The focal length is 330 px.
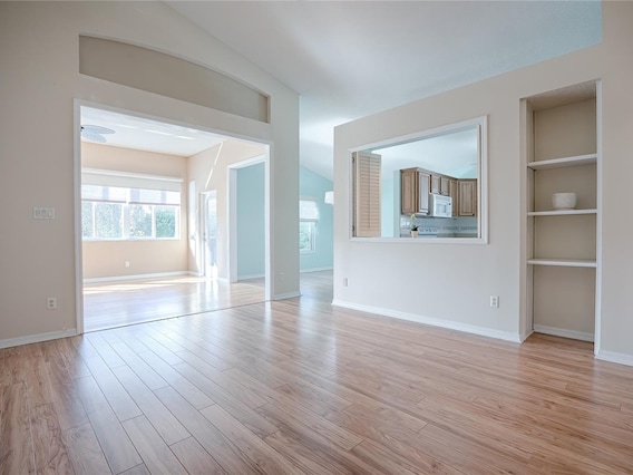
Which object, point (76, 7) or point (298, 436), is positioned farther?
point (76, 7)

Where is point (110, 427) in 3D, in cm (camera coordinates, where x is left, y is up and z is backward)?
(115, -107, -189)

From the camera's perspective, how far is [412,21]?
3735 millimetres

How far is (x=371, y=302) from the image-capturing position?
4572mm

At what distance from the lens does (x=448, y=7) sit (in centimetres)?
344

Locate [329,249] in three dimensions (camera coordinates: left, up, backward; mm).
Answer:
(-408, -358, -10000)

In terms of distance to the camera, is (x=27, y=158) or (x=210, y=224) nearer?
(x=27, y=158)

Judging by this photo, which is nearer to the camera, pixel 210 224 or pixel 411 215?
pixel 411 215

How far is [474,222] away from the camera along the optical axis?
767 centimetres

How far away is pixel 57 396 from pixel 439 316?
357 centimetres

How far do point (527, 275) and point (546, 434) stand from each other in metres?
2.04

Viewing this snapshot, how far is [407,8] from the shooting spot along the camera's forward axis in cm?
357

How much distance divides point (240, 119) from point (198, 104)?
24.6 inches

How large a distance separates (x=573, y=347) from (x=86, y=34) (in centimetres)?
605

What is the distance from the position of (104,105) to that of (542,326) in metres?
5.53

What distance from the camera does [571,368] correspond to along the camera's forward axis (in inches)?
101

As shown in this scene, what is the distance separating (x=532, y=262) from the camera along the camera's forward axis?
3.22 metres

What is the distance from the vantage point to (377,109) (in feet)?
20.0

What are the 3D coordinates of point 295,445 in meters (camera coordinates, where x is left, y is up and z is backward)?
(0.10, -1.08, -1.70)

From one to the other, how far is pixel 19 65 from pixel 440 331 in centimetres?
514

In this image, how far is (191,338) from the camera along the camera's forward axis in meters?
3.48

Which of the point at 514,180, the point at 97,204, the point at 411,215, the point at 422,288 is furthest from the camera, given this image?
the point at 97,204

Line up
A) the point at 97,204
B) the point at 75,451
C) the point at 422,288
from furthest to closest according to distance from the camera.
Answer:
1. the point at 97,204
2. the point at 422,288
3. the point at 75,451
